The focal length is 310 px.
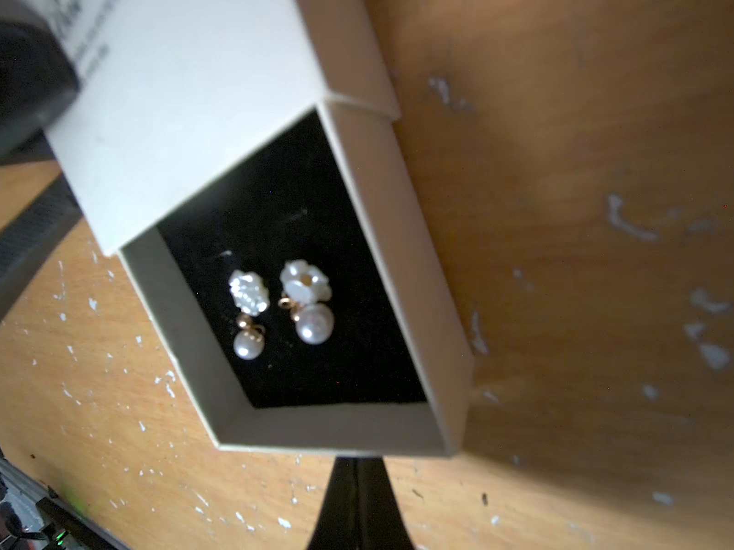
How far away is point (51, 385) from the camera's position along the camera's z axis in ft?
0.79

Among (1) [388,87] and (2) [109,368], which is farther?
(2) [109,368]

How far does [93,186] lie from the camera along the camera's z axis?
7.3 cm

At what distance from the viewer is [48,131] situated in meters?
0.07

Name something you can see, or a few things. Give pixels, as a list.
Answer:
- black-lined tray (403, 266)

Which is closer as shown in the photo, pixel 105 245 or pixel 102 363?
pixel 105 245

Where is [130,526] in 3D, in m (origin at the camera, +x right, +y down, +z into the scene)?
(-0.213, 0.210, 0.262)

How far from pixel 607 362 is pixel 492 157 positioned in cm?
4.9

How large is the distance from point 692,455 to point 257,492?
0.535 feet

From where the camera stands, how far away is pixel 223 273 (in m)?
0.10

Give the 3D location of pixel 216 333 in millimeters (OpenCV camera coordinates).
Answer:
(-53, 19, 104)

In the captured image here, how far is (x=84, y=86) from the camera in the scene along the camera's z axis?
62 millimetres

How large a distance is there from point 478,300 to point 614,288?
0.086 feet

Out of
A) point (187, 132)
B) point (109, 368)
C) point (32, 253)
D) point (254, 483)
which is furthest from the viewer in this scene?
point (109, 368)

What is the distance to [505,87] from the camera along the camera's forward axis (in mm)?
64

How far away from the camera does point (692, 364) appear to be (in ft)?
0.22

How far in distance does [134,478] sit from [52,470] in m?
0.21

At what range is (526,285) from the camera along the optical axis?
0.07 m
